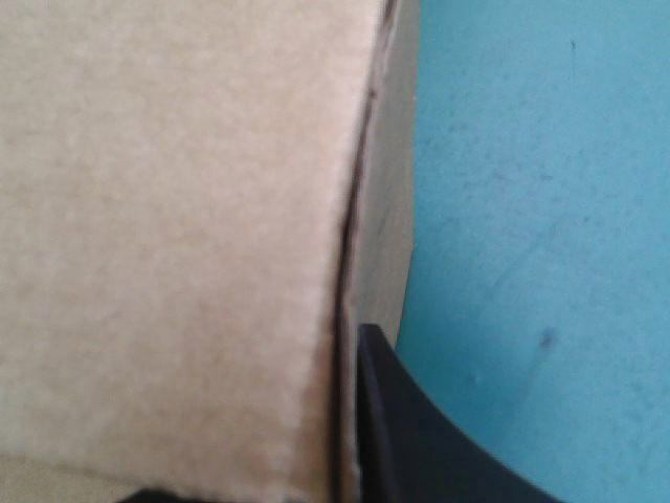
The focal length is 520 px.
> camera to the point at x=668, y=209 distance pls
A rough figure will do.
23 centimetres
> the camera and the point at x=513, y=97 less than 10 centimetres apart? Yes or no?
no
> Find the depth of the point at x=361, y=433. A rough figure will do.
9 centimetres
> How far away does the point at x=583, y=156 sit from the point where this was shot? A rough figure will do.
24 centimetres
> Compute the depth of the point at x=666, y=95 in camera coordinates. A rough figure will do.
24 centimetres
> How far away does the point at x=522, y=140 sit from the point where this was shot? A rough figure will do.
25 centimetres
> The point at x=557, y=465 is how far from the camera? A rough figure will do.
22 centimetres
> The point at x=513, y=97 to the point at x=583, y=156, how far? A rough figure will do.
4 centimetres
